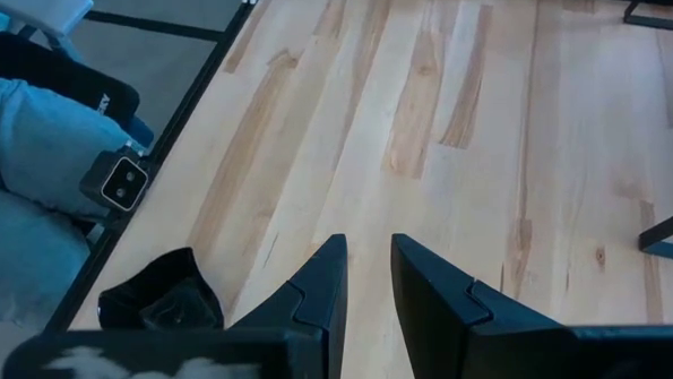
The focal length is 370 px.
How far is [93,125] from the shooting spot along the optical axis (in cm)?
65.3

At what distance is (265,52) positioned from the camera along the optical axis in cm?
47.2

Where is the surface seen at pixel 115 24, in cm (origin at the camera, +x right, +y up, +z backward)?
(-107.8, 80.7, -180.2)

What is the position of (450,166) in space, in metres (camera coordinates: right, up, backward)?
(0.118, 0.023, -0.377)

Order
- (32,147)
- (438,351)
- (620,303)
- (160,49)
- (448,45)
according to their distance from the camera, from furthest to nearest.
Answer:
(160,49), (32,147), (448,45), (620,303), (438,351)

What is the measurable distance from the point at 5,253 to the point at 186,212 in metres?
0.471

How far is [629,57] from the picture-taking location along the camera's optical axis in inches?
16.84

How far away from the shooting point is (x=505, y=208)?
352 millimetres

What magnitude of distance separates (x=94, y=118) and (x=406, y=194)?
602 millimetres

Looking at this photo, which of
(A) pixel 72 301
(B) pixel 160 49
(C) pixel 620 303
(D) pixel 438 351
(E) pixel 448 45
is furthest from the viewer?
(B) pixel 160 49

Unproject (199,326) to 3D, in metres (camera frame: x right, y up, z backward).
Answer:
(-0.119, -0.119, -0.319)

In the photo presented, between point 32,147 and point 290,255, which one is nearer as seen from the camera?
point 290,255

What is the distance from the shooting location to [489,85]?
0.422 metres

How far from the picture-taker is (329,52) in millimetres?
464

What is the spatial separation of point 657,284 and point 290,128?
1.236ft

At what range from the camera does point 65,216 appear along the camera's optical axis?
682 mm

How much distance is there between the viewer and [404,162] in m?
0.383

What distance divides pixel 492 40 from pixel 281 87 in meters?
0.270

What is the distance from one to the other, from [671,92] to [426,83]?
27.0cm

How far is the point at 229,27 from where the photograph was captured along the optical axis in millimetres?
501

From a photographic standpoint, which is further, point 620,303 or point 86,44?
point 86,44

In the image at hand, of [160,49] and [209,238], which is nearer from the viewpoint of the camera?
[209,238]

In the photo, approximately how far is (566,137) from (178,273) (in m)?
0.409
